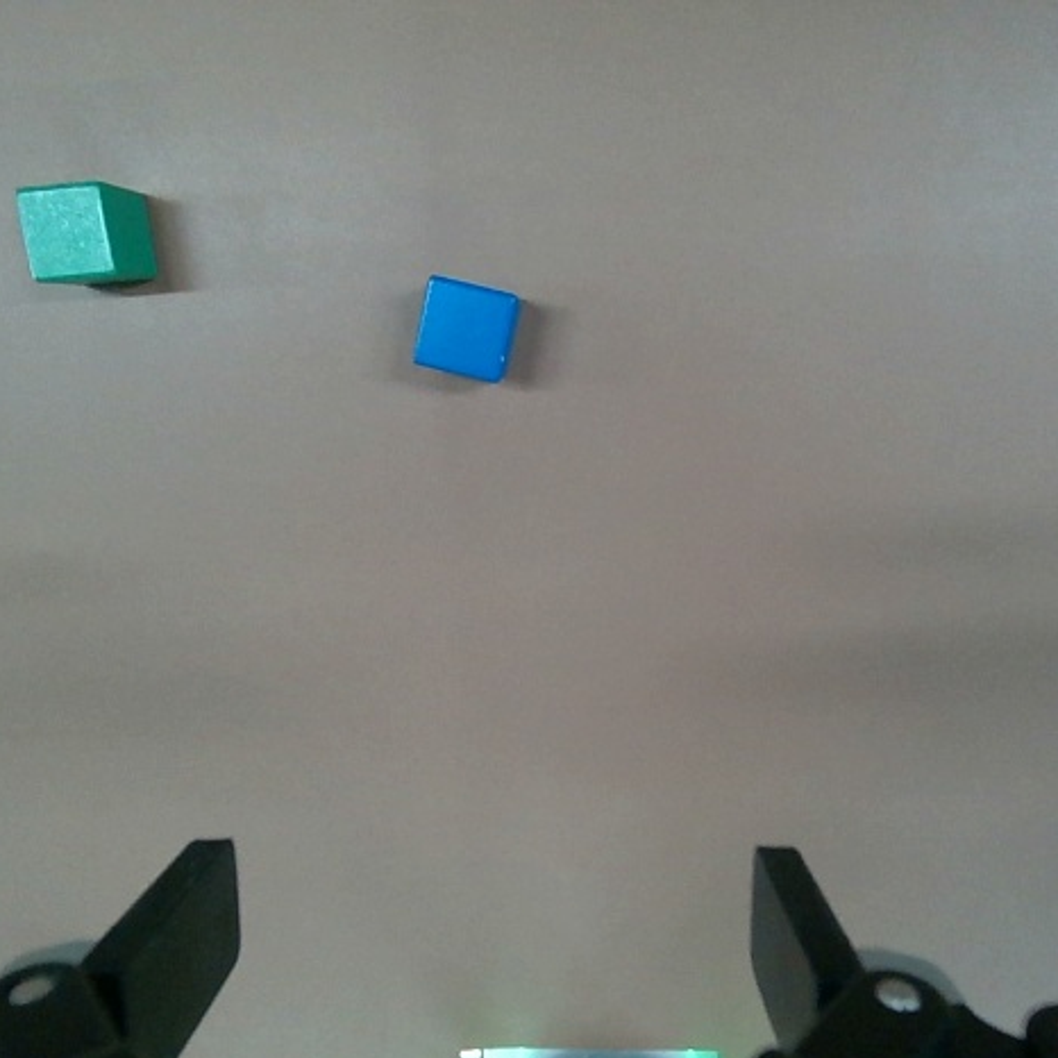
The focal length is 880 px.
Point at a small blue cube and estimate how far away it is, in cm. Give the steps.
Position in the image: (468, 328)
Edge pixels: (420, 318), (514, 341)
Span in the image = sqrt((514 - 420)^2 + (341 - 318)^2) = 97 px
Physical span ≈ 5.4 cm
Distance from the camera = focal length * physical span / span in the image = 880 * 5.4 / 97 = 49.0 cm
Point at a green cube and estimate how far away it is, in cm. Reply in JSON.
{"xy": [87, 232], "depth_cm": 48.3}
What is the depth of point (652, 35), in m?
0.492
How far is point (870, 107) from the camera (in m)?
0.497
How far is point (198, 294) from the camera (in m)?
0.536
